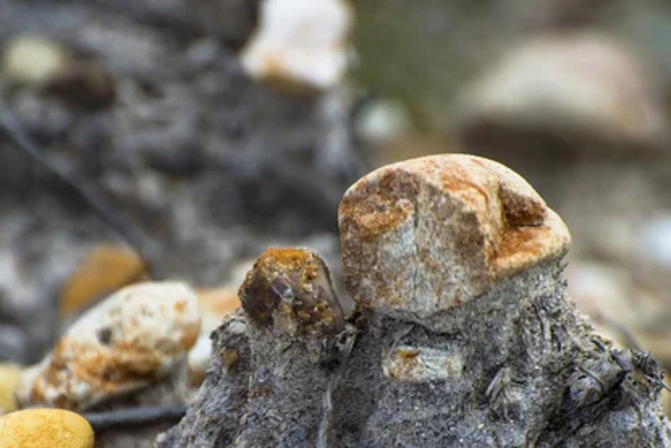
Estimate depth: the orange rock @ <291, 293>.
0.189 m
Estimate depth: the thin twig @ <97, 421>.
0.236 m
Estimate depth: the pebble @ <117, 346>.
0.238 m
